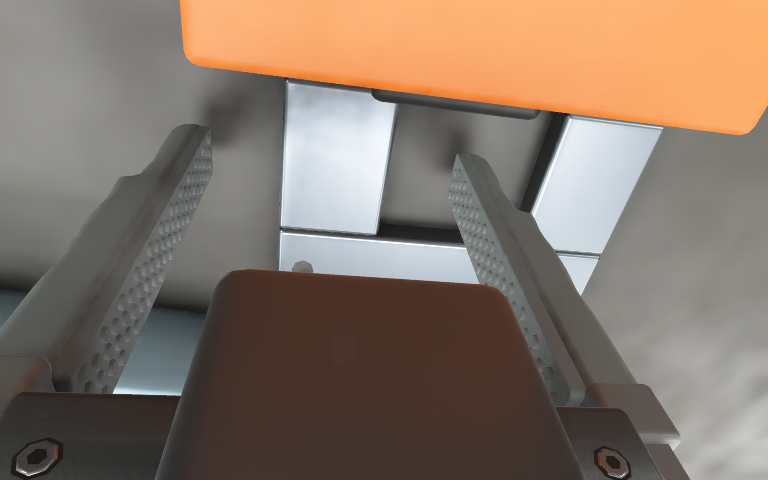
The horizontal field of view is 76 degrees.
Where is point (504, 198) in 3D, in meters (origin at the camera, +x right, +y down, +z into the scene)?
(0.035, -0.012, 0.143)

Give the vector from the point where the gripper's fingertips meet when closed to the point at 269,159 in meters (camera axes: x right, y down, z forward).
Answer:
(-0.025, -0.003, 0.010)

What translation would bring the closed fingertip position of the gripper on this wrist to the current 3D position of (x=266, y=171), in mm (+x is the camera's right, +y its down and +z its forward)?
(-27, 1, 13)

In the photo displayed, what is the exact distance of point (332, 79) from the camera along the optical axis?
0.204 ft

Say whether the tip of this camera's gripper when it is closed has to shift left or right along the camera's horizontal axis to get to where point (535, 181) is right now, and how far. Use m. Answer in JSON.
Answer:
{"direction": "right", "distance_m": 0.073}

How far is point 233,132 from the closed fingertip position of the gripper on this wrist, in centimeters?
3.8

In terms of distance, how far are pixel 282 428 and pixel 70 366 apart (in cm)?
5.7

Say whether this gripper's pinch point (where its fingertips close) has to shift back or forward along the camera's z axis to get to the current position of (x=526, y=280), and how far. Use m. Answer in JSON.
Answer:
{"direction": "back", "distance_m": 0.055}

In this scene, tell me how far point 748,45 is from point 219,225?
0.170 m

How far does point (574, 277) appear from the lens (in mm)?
204

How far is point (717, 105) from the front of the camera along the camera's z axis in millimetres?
68

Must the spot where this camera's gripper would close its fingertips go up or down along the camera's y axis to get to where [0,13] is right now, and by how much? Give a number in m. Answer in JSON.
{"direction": "up", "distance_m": 0.040}

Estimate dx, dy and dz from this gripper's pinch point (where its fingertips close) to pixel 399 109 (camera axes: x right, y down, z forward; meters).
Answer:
(0.022, -0.019, 0.003)

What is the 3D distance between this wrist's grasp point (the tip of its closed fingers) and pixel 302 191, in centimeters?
1.6

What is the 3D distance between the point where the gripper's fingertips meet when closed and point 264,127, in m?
0.028

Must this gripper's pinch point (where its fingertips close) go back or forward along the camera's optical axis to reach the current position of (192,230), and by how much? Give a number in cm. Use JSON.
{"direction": "forward", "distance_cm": 2.5}

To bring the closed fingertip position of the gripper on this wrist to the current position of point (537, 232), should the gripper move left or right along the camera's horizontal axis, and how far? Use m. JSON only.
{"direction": "right", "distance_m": 0.057}

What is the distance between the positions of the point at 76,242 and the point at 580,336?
102mm

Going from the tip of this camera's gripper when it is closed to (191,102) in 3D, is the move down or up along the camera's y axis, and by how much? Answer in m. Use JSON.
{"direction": "up", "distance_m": 0.020}

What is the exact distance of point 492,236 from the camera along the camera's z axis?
0.128 m
